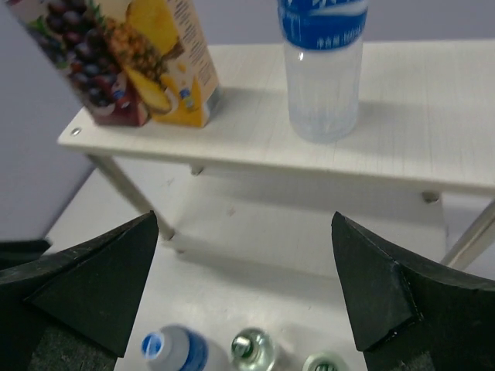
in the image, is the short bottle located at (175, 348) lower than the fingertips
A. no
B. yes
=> B.
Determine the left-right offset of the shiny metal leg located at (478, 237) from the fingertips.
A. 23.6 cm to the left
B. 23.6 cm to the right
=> B.
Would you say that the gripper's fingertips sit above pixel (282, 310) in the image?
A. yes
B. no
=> A.
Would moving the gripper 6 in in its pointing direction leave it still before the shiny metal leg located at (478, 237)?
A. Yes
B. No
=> B.
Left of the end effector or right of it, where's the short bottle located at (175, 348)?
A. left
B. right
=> A.
